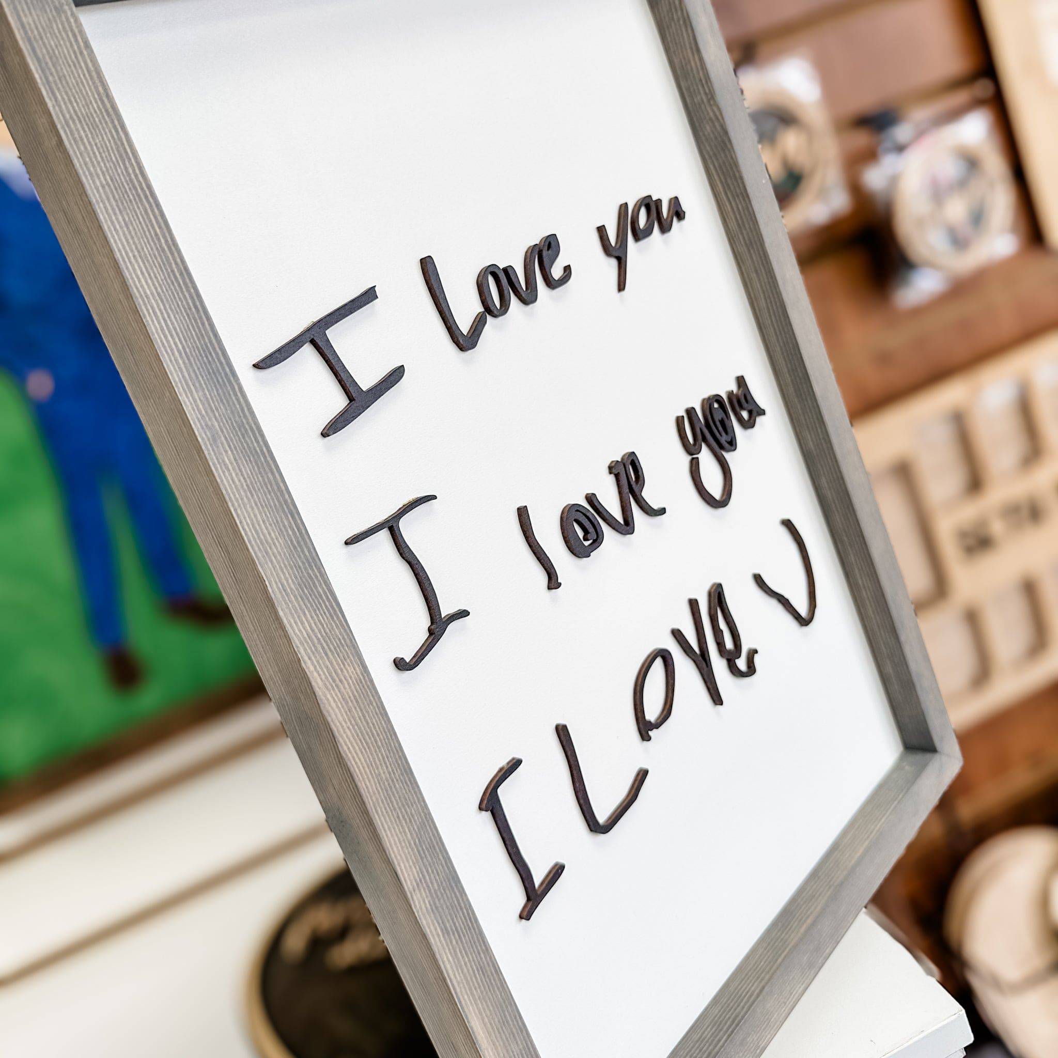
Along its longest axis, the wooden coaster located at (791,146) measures 107 mm.
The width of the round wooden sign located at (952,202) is 95 mm.
